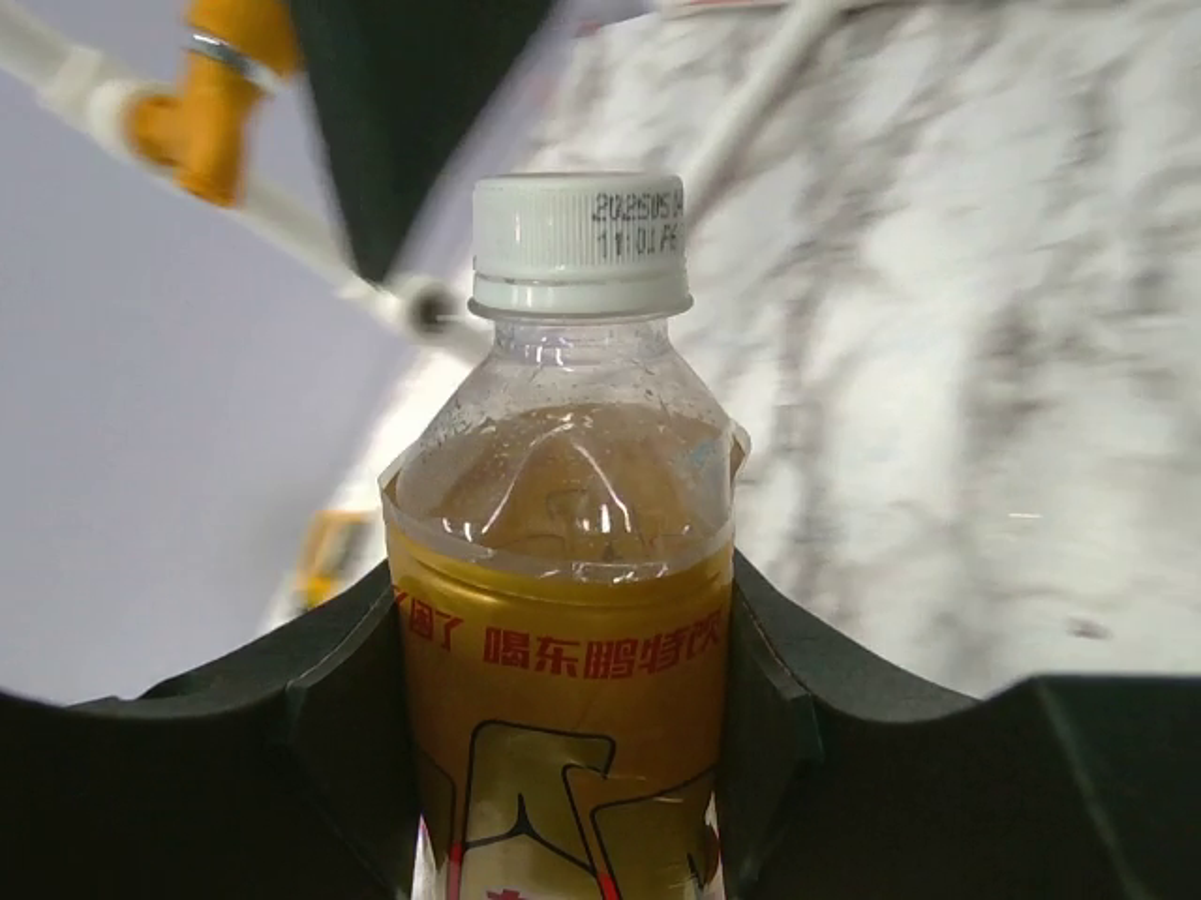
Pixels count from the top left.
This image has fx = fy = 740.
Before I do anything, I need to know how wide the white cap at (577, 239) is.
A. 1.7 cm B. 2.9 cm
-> A
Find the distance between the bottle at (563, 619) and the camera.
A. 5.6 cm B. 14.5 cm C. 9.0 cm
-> C
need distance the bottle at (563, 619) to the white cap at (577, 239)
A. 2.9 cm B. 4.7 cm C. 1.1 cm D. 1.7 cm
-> B
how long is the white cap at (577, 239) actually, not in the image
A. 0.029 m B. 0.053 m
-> A
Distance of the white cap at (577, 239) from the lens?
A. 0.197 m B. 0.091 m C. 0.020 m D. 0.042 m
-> B
